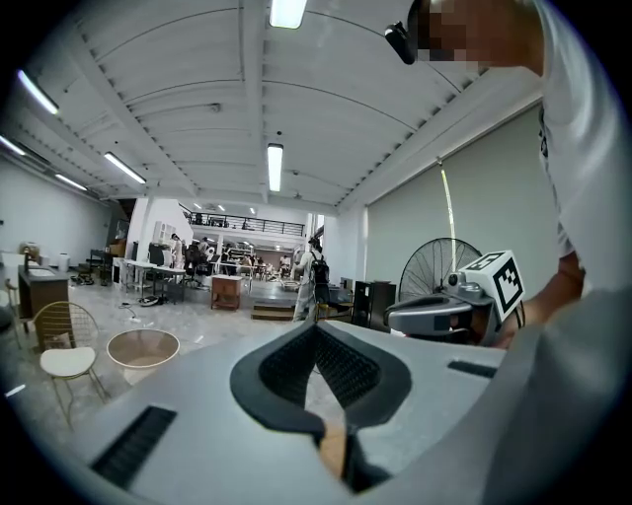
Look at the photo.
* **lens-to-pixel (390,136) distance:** 158 cm
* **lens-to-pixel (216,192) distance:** 337 cm
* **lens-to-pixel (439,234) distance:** 144 cm
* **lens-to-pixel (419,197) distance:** 176 cm
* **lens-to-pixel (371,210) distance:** 291 cm
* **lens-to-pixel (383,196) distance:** 255 cm
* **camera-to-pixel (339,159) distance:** 221 cm
